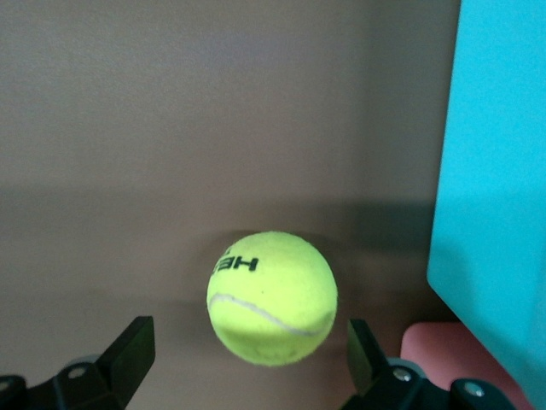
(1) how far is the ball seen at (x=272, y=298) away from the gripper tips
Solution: 1.2 inches
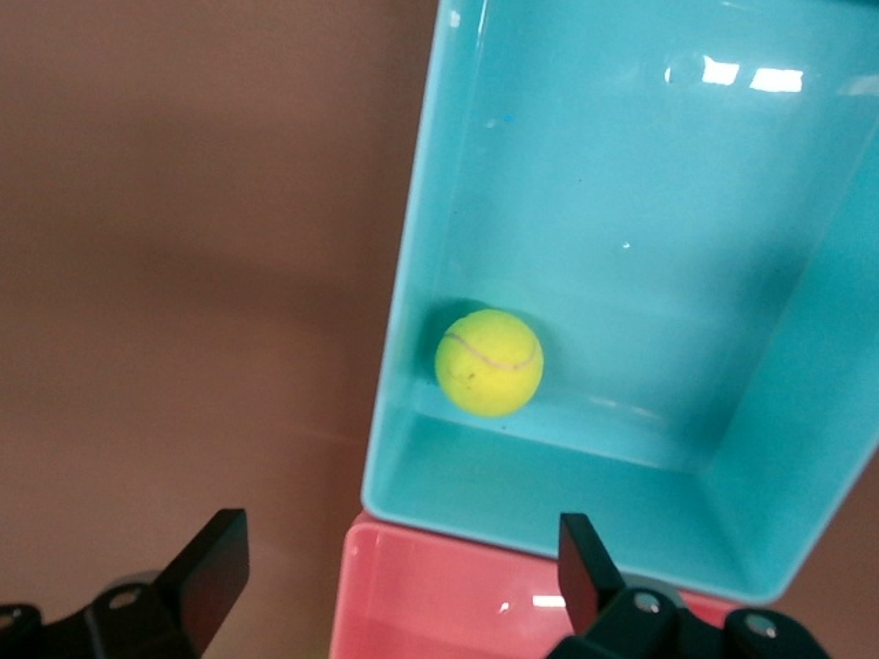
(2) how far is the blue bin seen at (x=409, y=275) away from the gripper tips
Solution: 5.0 inches
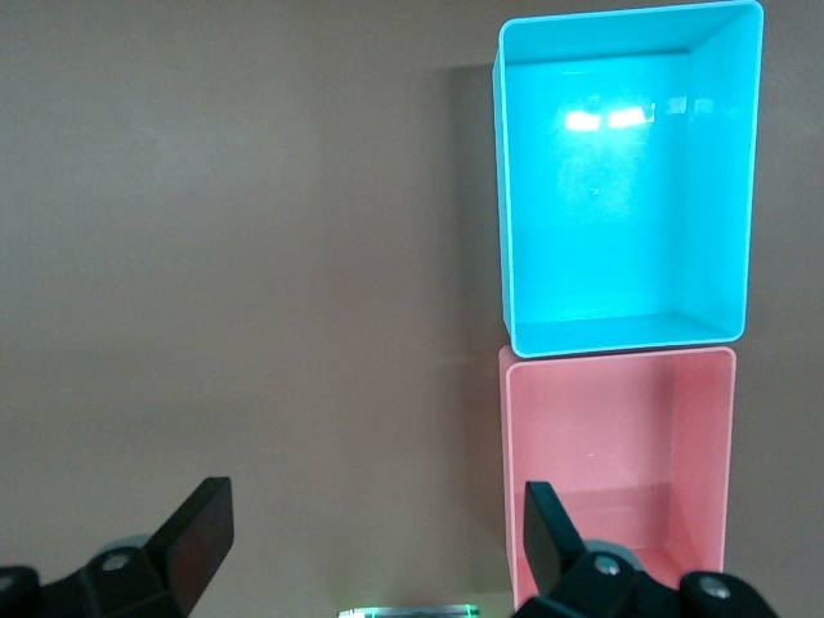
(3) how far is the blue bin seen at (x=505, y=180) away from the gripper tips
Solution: 14.9 inches
